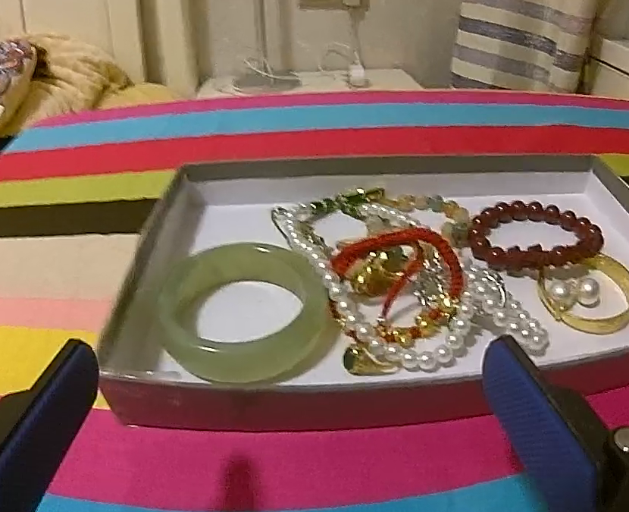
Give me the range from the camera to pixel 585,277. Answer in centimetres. About 23 centimetres.
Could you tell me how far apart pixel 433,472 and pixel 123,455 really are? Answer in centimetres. About 12 centimetres.
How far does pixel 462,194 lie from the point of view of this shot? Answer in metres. About 0.30 metres.
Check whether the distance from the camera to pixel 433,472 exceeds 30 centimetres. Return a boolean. False
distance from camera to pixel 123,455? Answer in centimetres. About 16 centimetres.
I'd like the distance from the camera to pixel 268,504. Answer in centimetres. About 15 centimetres.
